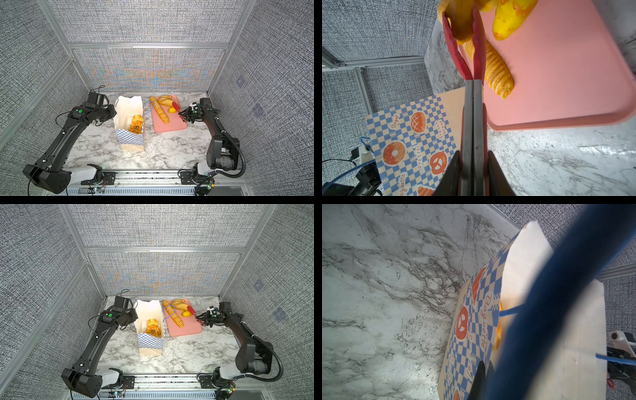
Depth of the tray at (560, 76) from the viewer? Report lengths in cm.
16.4 cm.

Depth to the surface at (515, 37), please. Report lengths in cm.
20.8 cm.

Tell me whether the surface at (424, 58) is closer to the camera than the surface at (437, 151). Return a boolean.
False

